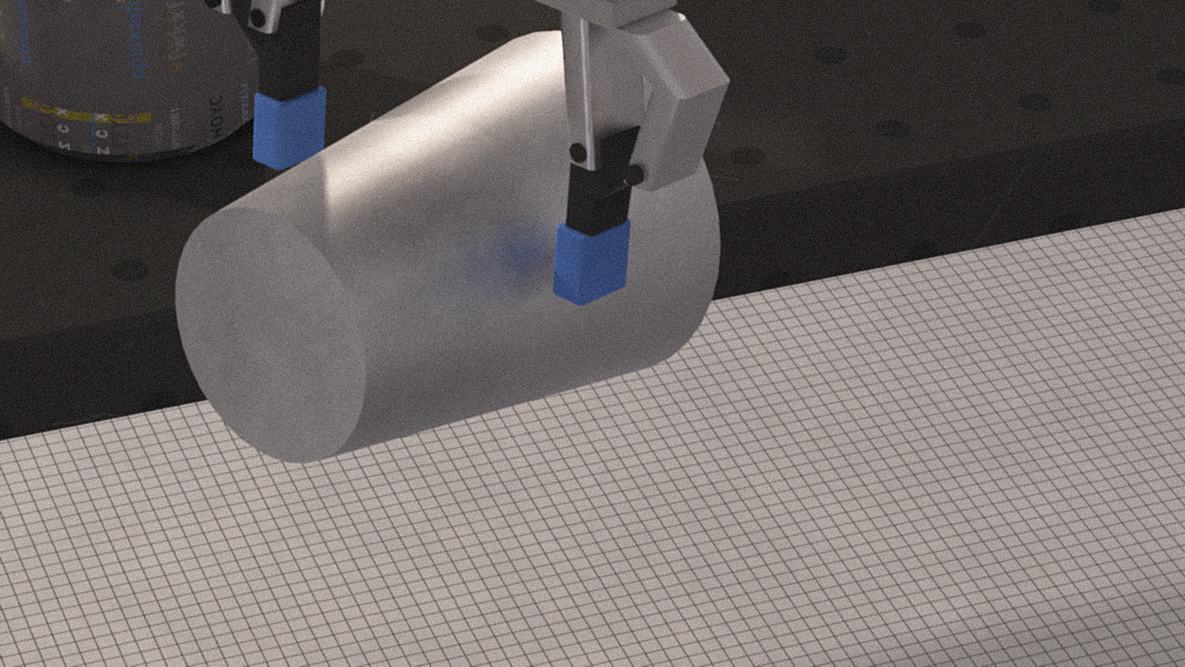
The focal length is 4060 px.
The distance from the camera to the surface at (690, 633) is 2374 millimetres.
The camera is separated from the cup @ (430, 272) by 870 millimetres.
The surface at (984, 232) has a depth from the camera of 1102 millimetres.
